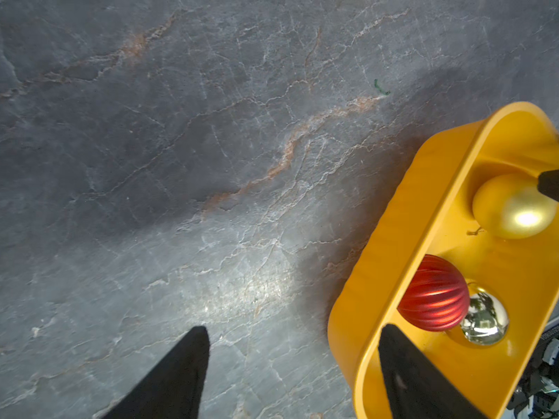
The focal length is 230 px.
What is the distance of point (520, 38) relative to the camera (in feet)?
0.764

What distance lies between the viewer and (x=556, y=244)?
194 mm

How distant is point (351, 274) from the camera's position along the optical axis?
0.653 feet

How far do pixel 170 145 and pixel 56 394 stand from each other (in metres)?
0.167

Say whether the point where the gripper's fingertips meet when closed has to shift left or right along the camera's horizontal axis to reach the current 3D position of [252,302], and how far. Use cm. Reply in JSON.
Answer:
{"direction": "left", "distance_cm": 2.5}

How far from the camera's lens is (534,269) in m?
0.203

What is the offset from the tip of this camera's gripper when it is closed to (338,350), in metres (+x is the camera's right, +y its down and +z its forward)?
(0.039, 0.046, 0.073)

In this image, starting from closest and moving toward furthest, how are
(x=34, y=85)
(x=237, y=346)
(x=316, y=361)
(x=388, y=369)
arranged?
(x=388, y=369) < (x=34, y=85) < (x=237, y=346) < (x=316, y=361)

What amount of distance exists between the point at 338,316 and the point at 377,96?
173 millimetres

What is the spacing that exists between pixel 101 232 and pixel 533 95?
1.407 feet

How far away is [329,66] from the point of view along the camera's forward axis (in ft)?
0.594

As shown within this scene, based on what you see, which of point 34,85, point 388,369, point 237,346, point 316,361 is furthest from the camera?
point 316,361

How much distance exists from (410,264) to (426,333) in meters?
0.145

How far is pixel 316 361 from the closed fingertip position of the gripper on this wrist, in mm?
142

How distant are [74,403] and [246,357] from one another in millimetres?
114

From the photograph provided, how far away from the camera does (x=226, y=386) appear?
19.1 centimetres

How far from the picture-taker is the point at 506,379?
19.4 centimetres

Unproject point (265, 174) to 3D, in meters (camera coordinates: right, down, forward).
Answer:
(-0.010, -0.025, 0.178)

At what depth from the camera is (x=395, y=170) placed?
0.210m

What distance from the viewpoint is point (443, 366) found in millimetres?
226

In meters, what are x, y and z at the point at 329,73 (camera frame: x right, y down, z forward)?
(0.040, -0.100, 0.182)

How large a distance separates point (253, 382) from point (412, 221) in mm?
174

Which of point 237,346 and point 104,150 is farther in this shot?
point 237,346

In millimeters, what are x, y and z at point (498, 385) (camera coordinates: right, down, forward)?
(189, 142, 196)

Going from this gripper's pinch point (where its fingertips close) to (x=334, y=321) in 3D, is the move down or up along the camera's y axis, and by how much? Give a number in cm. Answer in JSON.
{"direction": "down", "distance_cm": 3.4}

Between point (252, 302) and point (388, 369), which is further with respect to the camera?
point (252, 302)

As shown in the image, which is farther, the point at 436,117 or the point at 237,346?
the point at 436,117
